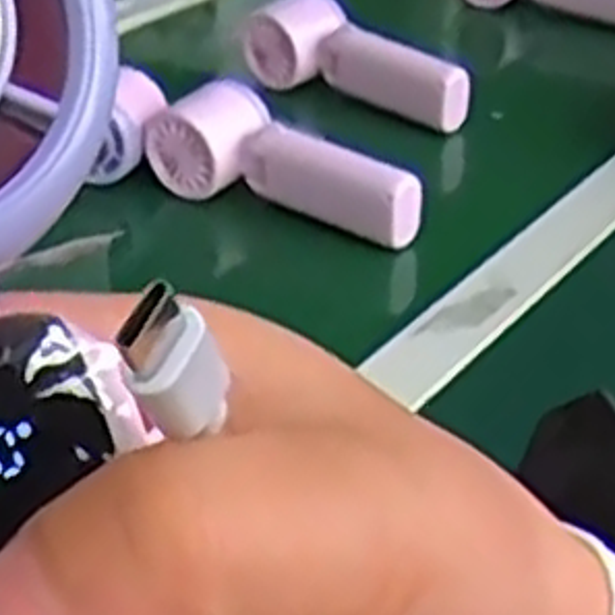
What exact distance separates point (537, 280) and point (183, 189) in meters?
0.227

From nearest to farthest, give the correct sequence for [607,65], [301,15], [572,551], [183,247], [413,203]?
[572,551] < [413,203] < [183,247] < [301,15] < [607,65]

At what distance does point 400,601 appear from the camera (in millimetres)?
156

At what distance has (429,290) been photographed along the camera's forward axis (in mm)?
1164

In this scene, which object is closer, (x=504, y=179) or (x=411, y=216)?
(x=411, y=216)

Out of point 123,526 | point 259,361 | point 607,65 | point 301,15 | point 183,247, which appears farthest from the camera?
point 607,65

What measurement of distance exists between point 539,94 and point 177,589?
995mm

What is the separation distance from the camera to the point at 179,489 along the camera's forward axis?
0.137 metres

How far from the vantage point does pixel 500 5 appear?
42.66 inches

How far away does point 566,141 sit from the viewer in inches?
43.69

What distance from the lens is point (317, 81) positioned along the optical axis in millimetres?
929

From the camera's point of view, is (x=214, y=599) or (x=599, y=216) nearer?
(x=214, y=599)

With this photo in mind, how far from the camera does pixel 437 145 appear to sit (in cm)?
89.0

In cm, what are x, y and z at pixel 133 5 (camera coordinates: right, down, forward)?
(-13.9, -24.2, 107.8)

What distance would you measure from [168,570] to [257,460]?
0.73 inches

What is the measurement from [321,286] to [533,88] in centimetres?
38.5

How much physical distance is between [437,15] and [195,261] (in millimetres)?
739

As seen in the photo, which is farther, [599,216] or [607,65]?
[607,65]

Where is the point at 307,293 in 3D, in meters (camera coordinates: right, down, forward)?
(0.000, -0.009, 0.806)

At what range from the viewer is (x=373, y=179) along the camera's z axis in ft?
2.355

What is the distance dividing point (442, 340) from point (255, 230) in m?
0.196

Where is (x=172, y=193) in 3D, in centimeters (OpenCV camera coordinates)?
(-8.0, -6.8, 79.3)

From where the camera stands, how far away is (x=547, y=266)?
0.683 m
